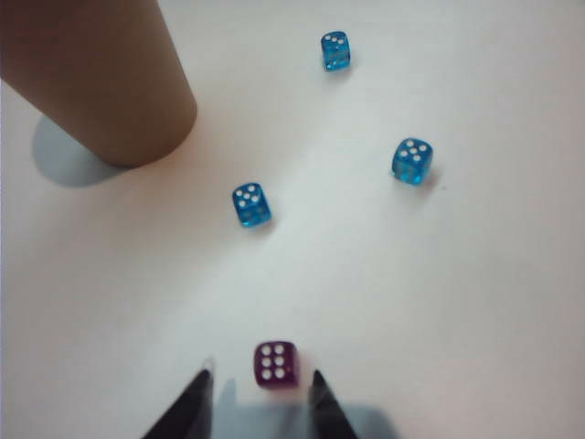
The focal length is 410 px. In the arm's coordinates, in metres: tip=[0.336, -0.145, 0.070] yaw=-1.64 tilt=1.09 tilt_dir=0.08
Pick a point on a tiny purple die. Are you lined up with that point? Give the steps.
Tiny purple die: at (275, 365)
Where the gripper would land if lowered vertically: (301, 410)
Error right in the image ≈ -0.005 m
Error up in the image ≈ 0.010 m
Image right, in the arm's axes = (cos(yaw), sin(yaw)) = (cos(-1.64), sin(-1.64)) = (-0.069, -0.998)
Image up, in the arm's axes = (-sin(yaw), cos(yaw)) = (0.998, -0.069)
Move = error right * image right + error up * image up = -0.005 * (-0.069, -0.998) + 0.010 * (0.998, -0.069) = (0.010, 0.004) m
Target = tip + move = (0.336, -0.145) + (0.010, 0.004) = (0.346, -0.141) m
Length of the move = sqrt(0.010^2 + 0.004^2) = 0.011 m
Lined up (within 0.02 m)? 0.011 < 0.02, so yes
